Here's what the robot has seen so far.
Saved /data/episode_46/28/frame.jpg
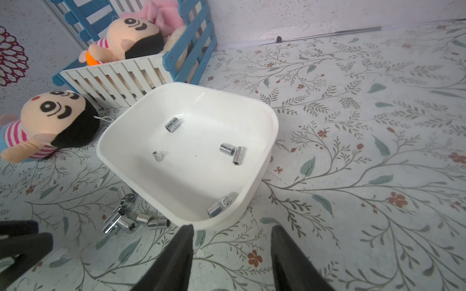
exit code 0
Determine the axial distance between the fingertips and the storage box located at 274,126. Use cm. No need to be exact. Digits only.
11
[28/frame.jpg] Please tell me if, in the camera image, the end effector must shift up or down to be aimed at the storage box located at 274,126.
up
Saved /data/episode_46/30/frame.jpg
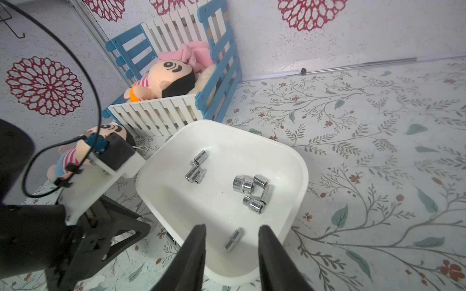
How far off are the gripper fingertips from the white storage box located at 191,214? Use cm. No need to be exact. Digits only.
20
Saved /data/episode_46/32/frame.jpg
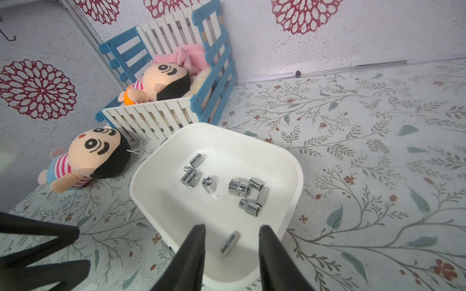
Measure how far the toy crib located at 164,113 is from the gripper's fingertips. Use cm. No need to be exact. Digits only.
33
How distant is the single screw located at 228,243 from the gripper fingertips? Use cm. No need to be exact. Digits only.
15
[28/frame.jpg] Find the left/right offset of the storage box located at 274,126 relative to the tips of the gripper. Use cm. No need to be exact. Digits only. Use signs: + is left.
-5
